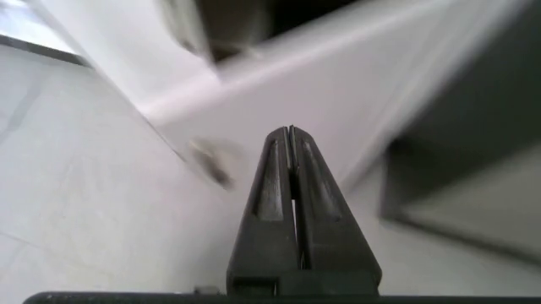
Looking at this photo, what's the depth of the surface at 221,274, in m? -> 0.887 m
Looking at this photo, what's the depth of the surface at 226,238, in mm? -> 925 mm
